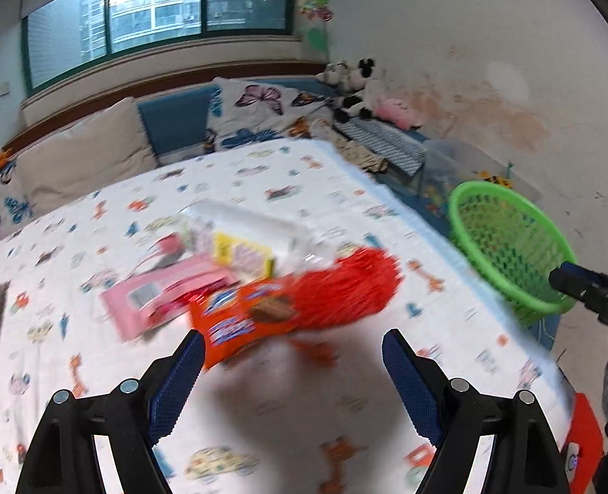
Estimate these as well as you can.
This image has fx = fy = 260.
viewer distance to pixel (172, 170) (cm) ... 42.3
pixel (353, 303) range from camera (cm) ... 19.6
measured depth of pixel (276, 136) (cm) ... 105.3
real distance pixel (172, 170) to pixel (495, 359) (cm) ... 54.8
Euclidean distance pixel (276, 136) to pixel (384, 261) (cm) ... 98.4
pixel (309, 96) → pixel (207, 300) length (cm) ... 119.4
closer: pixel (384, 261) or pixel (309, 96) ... pixel (384, 261)
